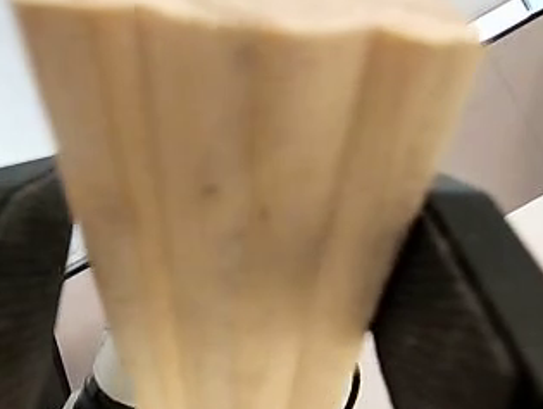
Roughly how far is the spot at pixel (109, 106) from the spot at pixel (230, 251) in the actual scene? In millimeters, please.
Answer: Around 26 mm, point to point.
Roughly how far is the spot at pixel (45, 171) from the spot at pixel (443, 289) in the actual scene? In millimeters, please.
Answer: Around 56 mm, point to point.
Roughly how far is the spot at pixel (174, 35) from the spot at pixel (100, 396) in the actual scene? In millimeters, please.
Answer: Around 339 mm, point to point.
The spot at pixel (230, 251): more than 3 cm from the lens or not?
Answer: yes
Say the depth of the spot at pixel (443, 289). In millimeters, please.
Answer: About 68 mm.
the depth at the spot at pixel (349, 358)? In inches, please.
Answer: Somewhere near 3.6 in.
